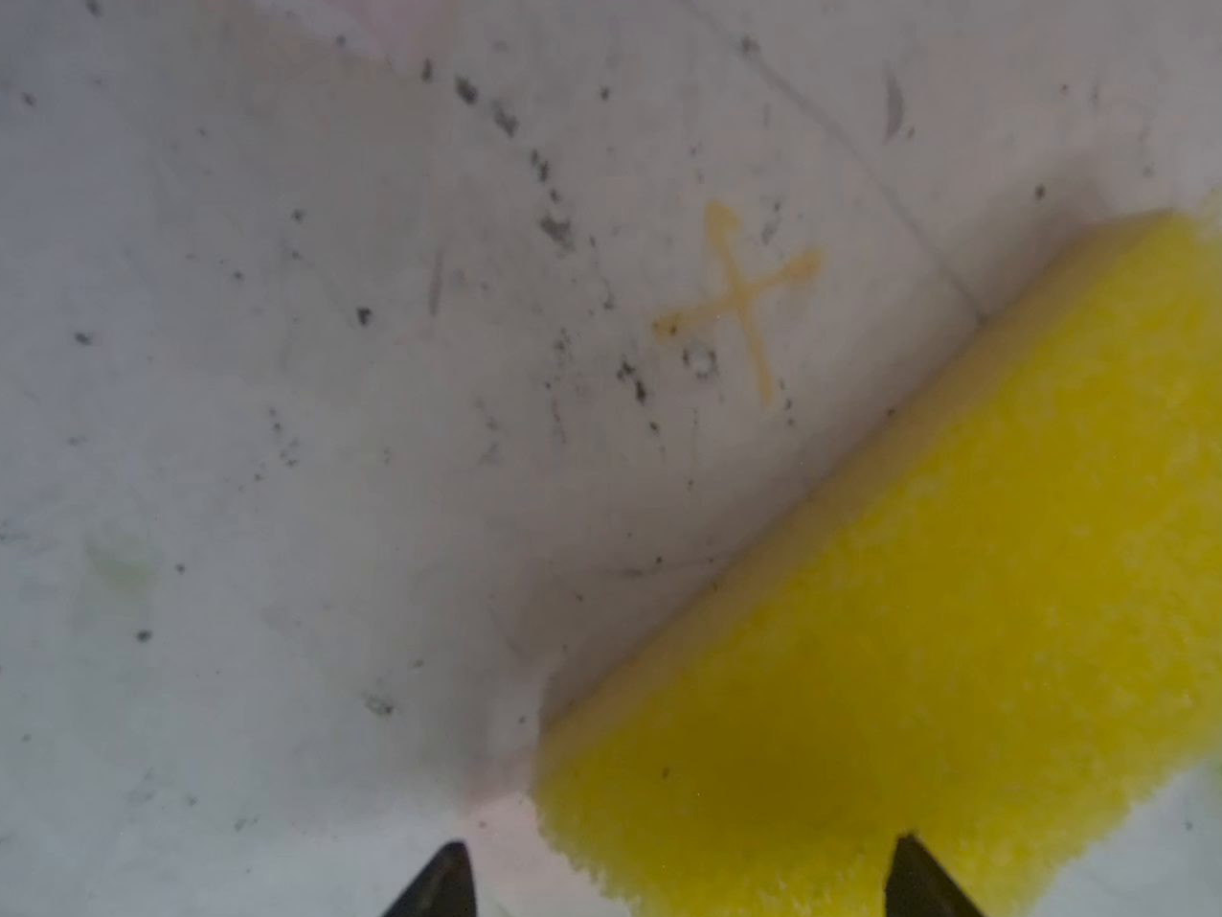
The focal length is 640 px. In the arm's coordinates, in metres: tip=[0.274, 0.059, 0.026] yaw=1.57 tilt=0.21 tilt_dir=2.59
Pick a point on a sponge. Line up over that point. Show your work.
Sponge: pixel (1077, 561)
Going straight down, the gripper lands at: (673, 875)
Offset right in the picture ≈ 0.057 m
Offset up in the picture ≈ 0.044 m
Picture right, in the arm's axes = (cos(yaw), sin(yaw)) = (cos(1.57), sin(1.57)) = (0.001, 1.000)
Picture up, in the arm's axes = (-sin(yaw), cos(yaw)) = (-1.000, 0.001)
Move = offset right * picture right + offset up * picture up = 0.057 * (0.001, 1.000) + 0.044 * (-1.000, 0.001) = (-0.044, 0.057) m
Target = tip + move = (0.274, 0.059) + (-0.044, 0.057) = (0.230, 0.116) m
Distance to move = sqrt((-0.044)^2 + 0.057^2) = 0.072 m
Lined up to begin with (within 0.02 m)? 0.072 >= 0.02, so no
